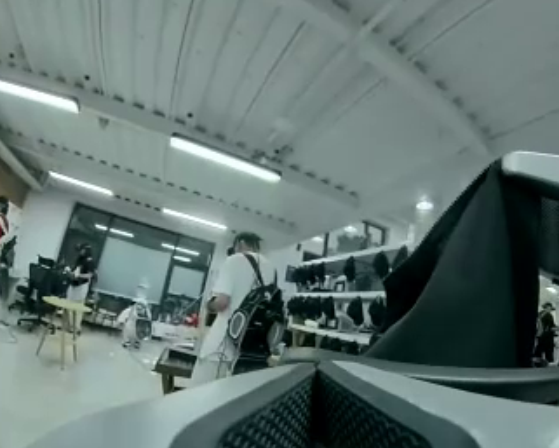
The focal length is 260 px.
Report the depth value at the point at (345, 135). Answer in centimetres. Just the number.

252

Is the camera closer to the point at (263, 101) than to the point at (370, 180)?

Yes

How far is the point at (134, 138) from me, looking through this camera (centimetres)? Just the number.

329

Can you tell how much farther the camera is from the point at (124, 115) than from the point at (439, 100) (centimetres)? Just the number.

99

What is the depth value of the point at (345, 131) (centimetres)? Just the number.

248

